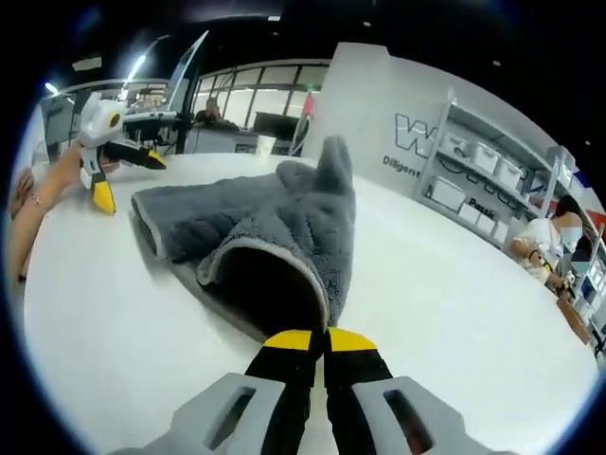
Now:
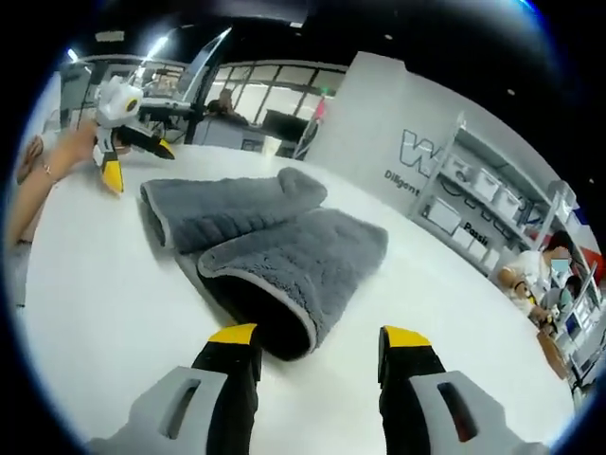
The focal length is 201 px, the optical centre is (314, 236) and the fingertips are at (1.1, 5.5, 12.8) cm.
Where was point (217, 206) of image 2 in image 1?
[212, 207]
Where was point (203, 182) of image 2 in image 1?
[196, 187]
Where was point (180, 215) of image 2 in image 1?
[170, 220]
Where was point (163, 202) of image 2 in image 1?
[154, 210]
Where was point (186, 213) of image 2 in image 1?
[177, 217]
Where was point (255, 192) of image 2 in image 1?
[253, 189]
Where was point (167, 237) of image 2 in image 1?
[158, 245]
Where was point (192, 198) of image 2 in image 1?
[185, 203]
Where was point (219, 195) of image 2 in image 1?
[214, 197]
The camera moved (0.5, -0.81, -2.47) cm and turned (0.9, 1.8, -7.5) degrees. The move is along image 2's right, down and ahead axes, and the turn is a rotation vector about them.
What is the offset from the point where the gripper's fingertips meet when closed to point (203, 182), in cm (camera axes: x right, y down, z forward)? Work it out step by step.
Same point in image 1: (196, 187)
Lens distortion: too large to triangulate
Estimated depth ≈ 26.4 cm
Right of the camera ≈ -16.9 cm
Down from the camera ≈ -8.2 cm
From the fingertips = (right, down, depth) - fingertips = (-16.9, -8.2, 26.4) - (1.1, 5.5, 12.8) = (-18.0, -13.7, 13.6) cm
Would the fingertips close on that exact spot? no
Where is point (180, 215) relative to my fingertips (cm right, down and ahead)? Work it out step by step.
Same point in image 1: (170, 220)
Lens distortion: too large to triangulate
Estimated depth ≈ 16.6 cm
Right of the camera ≈ -13.3 cm
Down from the camera ≈ -2.0 cm
From the fingertips = (right, down, depth) - fingertips = (-13.3, -2.0, 16.6) - (1.1, 5.5, 12.8) = (-14.4, -7.5, 3.8) cm
Would the fingertips close on that exact spot? no
